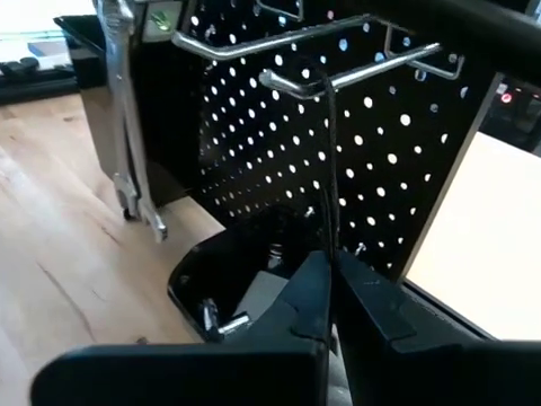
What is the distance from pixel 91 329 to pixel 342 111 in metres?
0.262

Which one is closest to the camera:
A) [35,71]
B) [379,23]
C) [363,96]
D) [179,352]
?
[179,352]

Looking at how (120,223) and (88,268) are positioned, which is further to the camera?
(120,223)

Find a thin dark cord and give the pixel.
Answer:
(333, 170)

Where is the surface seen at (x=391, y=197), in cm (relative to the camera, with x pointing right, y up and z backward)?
(7.5, 0.3, -22.2)

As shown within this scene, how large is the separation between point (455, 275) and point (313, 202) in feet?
0.994

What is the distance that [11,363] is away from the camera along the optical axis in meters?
0.281

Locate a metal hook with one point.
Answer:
(386, 65)

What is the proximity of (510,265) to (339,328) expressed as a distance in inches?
20.86

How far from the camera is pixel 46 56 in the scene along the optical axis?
0.705 m

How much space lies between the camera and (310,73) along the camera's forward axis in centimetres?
23.1

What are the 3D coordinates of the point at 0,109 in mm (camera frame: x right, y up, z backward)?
(-399, 138, -569)

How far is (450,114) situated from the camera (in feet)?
0.573

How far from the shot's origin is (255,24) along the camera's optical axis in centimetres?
25.2

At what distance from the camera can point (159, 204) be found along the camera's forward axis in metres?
0.431

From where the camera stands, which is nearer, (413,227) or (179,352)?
(179,352)

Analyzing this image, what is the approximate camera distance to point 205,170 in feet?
1.265

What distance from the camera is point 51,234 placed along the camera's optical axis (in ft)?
1.265

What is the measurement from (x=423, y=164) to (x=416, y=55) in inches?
2.32
